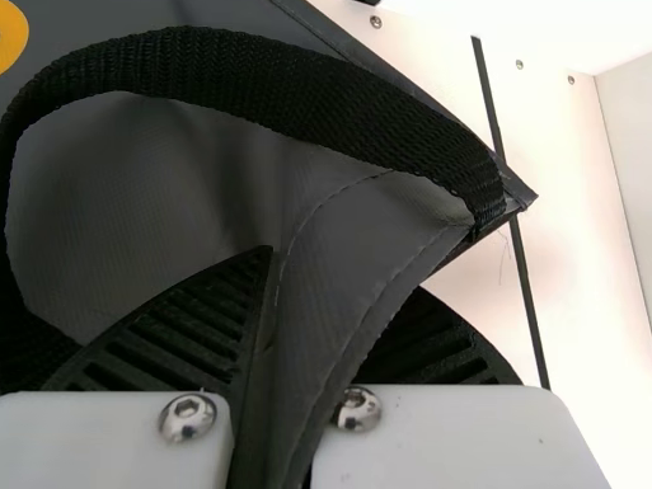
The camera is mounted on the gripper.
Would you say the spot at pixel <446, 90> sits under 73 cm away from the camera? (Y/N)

Y

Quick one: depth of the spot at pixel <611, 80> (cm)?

Approximately 73.6 cm

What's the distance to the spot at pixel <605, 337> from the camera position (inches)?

Approximately 25.4 in

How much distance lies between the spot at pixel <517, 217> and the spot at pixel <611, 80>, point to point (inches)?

Approximately 13.7 in

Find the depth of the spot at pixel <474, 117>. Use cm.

Approximately 55.8 cm

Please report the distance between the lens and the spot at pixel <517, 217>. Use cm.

Approximately 57.4 cm

